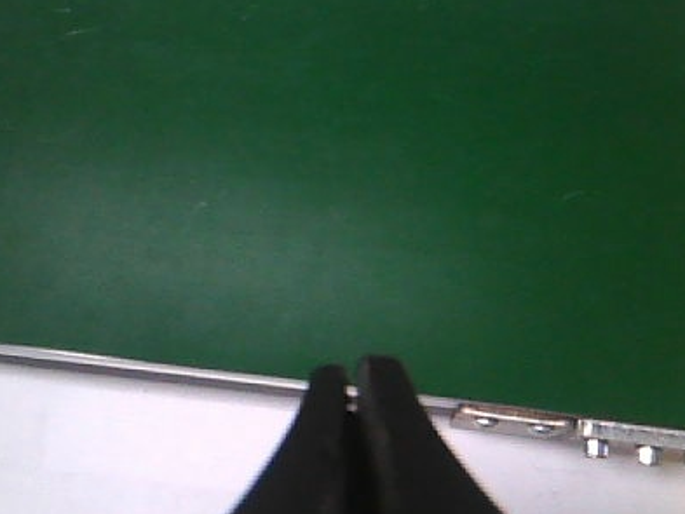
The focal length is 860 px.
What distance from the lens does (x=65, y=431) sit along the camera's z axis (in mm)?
323

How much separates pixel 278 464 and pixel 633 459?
246mm

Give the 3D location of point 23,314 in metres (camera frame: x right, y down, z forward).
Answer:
(-0.096, 0.017, 0.262)

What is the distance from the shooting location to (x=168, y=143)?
0.894ft

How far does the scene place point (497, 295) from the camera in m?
0.253

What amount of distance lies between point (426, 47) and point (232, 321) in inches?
4.20

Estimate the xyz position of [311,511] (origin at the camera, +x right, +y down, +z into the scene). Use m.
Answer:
(-0.003, 0.023, 0.080)

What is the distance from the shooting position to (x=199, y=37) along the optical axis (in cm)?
28.0

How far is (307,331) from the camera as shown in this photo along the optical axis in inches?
10.03

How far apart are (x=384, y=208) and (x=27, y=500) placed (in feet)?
0.561

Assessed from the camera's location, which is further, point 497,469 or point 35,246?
point 497,469

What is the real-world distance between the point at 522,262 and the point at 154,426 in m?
0.151

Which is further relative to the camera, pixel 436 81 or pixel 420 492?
pixel 436 81

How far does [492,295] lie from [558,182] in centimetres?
4.1

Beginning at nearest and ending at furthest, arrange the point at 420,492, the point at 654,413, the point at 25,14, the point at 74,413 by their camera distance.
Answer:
the point at 420,492, the point at 654,413, the point at 25,14, the point at 74,413

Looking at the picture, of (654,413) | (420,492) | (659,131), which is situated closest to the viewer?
(420,492)

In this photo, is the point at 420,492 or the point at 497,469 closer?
the point at 420,492

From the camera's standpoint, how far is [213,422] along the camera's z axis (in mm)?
320

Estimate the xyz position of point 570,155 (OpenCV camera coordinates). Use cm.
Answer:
(7.0, -3.1, 26.2)

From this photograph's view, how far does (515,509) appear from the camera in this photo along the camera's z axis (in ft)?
0.995

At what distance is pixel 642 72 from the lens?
267 millimetres

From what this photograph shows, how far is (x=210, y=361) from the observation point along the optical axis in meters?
0.254

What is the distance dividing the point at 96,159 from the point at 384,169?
0.300 ft
